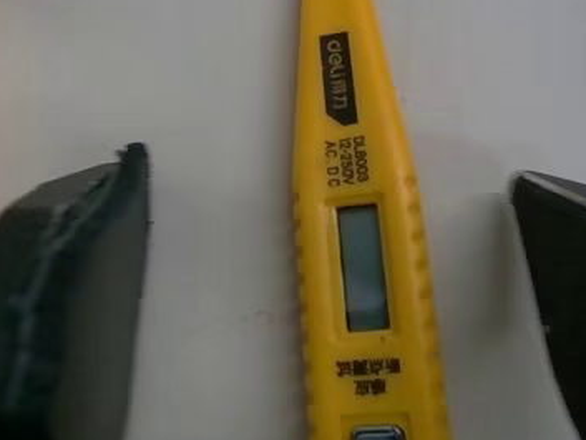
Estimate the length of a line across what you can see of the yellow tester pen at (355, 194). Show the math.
True size ~ 1.7 cm
Opposite edges: (294, 201), (415, 189)
Apparent size = sqrt((415 - 294)**2 + (201 - 189)**2) = 122 px
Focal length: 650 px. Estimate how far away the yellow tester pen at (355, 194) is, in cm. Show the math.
Depth = focal length * true size / apparent size = 650 * 1.7 / 122 = 9.1 cm
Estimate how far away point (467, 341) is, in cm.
9.5
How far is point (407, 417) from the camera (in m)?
0.084
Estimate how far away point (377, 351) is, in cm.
8.7
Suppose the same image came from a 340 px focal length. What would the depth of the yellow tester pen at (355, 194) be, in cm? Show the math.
Depth = focal length * true size / apparent size = 340 * 1.7 / 122 = 4.7 cm
